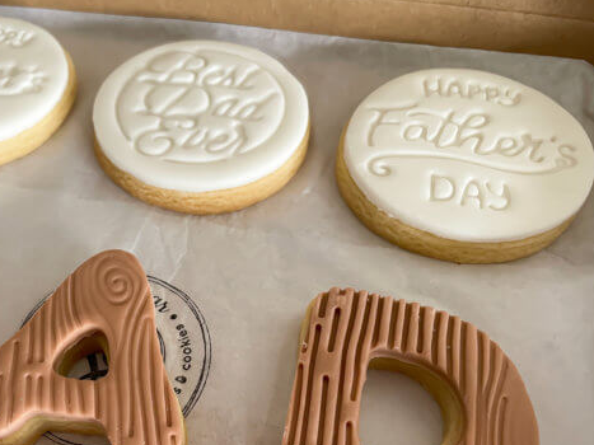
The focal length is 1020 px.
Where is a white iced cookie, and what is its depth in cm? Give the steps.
Position in the image: (463, 165)
Edge pixels: (341, 153), (590, 178)
Size in the image = sqrt((590 - 341)**2 + (178 - 153)**2) = 250 px
True size ~ 6.8 cm
Distance from the camera = focal length * true size / size in the image = 1020 * 6.8 / 250 = 27.7 cm
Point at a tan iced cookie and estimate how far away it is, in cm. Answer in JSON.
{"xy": [462, 396], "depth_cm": 23.7}
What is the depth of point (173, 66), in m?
0.30
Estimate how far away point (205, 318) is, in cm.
26.6
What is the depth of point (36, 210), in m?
0.29
